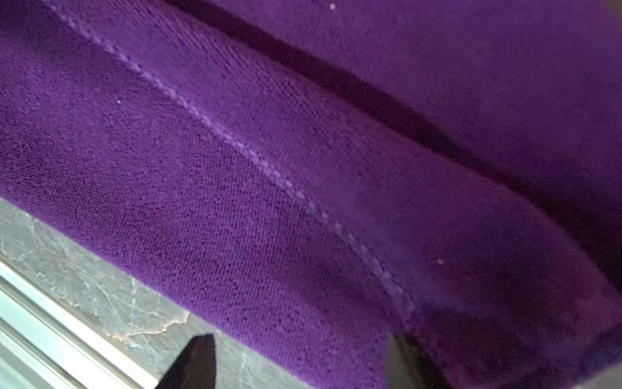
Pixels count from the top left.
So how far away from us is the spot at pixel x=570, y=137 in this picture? 8.9 cm
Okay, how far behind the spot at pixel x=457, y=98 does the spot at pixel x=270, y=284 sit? 3.3 cm
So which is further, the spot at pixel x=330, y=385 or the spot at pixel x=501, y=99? the spot at pixel x=330, y=385
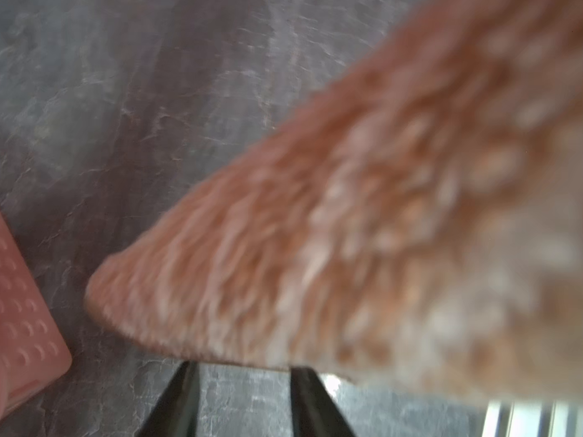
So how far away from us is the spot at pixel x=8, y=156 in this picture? 18.7 cm
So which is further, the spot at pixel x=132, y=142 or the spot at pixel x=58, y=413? the spot at pixel x=132, y=142
